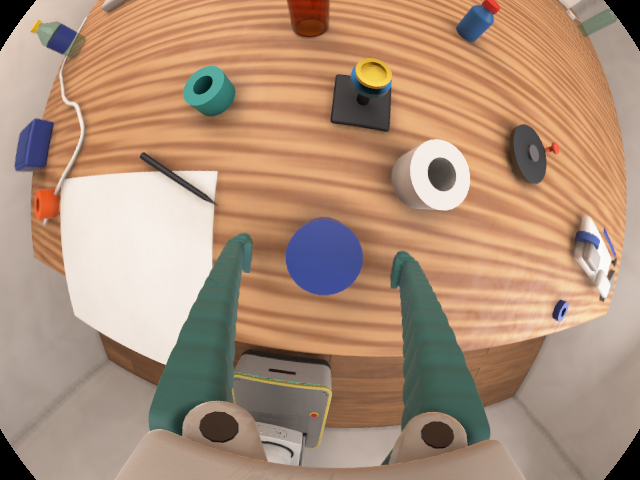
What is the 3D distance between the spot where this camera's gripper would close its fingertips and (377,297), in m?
0.12

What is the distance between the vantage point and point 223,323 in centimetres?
9.0

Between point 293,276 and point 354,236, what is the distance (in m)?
0.09

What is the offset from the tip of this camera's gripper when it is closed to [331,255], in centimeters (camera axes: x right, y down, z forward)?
(1.0, -0.8, -4.6)

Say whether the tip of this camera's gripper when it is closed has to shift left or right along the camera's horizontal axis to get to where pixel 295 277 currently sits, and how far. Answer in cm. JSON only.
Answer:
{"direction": "left", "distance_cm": 3.2}

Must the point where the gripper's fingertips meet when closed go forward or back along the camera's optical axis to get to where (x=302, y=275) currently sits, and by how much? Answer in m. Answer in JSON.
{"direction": "back", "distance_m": 0.042}

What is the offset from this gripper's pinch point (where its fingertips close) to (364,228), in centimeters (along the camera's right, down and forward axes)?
(6.2, -4.3, 2.4)

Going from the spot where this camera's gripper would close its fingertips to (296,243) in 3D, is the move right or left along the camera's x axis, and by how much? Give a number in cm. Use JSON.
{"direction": "left", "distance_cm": 3.0}

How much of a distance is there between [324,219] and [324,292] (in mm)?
87

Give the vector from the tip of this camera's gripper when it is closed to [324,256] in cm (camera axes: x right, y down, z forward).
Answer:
(0.2, -0.7, -4.6)

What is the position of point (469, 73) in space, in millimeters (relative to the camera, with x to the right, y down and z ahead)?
(288, -321, 277)

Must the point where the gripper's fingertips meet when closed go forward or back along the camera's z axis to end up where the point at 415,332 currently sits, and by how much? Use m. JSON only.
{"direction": "back", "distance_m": 0.198}

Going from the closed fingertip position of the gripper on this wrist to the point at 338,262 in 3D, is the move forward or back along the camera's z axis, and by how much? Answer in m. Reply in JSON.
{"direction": "back", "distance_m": 0.045}

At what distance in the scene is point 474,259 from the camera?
33.1 cm

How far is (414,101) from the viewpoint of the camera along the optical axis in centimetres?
29.3

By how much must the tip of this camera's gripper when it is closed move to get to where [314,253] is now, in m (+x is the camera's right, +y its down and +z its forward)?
(-0.010, -0.010, -0.046)

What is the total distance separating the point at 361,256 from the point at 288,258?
3.32 inches

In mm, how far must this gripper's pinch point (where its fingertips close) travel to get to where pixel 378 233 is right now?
94

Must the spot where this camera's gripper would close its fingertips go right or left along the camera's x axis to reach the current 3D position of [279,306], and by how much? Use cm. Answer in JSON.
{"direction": "left", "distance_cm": 6.9}

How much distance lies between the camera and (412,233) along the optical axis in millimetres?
326
